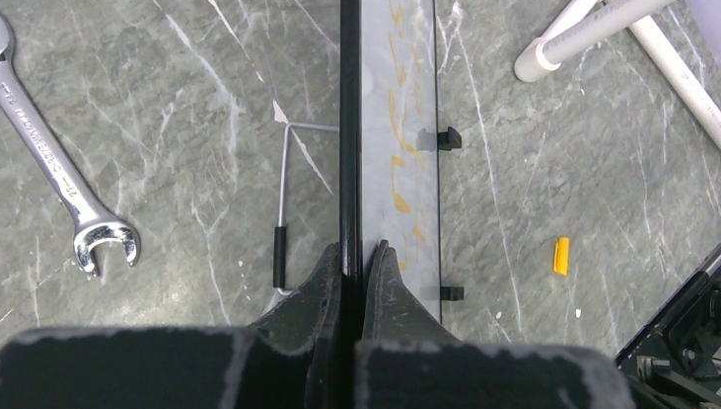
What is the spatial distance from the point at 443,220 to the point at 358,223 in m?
0.320

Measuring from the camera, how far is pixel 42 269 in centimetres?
32.6

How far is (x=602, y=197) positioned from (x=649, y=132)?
0.126 m

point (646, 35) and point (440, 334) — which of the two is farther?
point (646, 35)

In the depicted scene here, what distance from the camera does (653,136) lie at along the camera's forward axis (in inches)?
21.12

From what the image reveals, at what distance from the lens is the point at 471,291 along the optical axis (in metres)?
0.431

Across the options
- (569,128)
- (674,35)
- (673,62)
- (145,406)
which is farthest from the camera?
(674,35)

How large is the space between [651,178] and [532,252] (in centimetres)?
21.6

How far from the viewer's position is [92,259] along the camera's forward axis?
0.333 meters

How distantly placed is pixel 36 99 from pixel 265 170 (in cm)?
17.9

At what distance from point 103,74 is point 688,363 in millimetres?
700

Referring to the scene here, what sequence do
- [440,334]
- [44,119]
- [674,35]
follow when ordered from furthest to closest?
[674,35], [44,119], [440,334]

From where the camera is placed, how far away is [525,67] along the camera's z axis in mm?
451

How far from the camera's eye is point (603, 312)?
0.479m

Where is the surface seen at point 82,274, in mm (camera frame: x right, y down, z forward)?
(-212, 53, 332)

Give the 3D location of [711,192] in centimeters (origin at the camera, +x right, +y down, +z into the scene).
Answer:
(48.6, -1.7, 56.0)

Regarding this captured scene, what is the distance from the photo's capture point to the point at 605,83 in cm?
51.9

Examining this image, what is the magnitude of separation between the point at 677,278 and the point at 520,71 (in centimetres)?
33.8

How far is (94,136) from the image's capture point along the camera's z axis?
345mm

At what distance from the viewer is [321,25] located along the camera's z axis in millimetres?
413

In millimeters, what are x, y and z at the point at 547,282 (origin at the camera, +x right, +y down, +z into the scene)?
(208, 86, 461)

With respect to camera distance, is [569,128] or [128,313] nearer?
[128,313]
